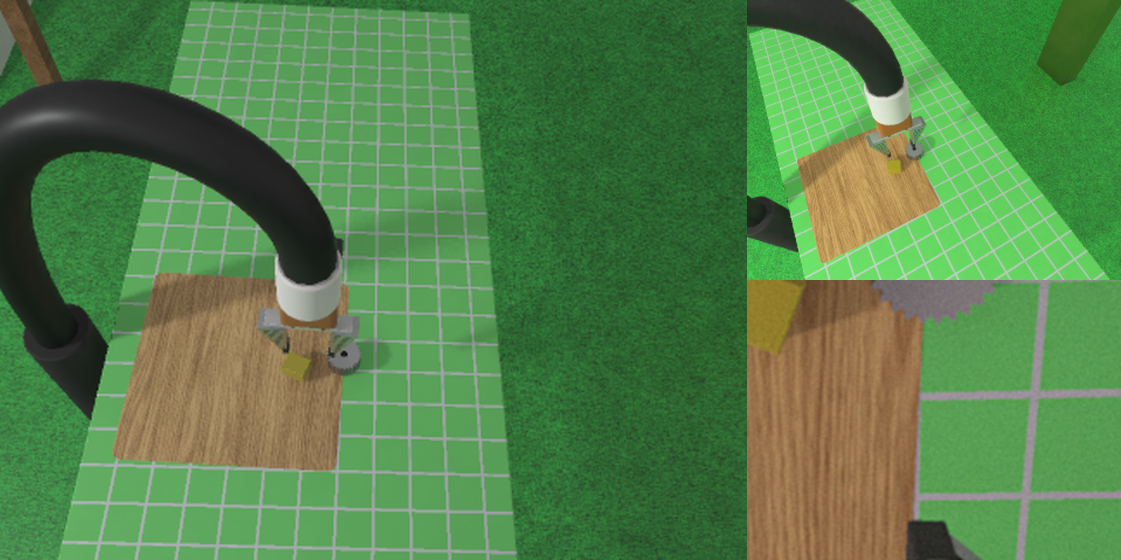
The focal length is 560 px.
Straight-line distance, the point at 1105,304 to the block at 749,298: thirteen centimetres.
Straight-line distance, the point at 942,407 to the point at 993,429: two centimetres.
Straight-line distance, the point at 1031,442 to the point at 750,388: twelve centimetres.
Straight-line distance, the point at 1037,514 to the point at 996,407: six centimetres.
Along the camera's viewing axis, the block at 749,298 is eighteen centimetres out.
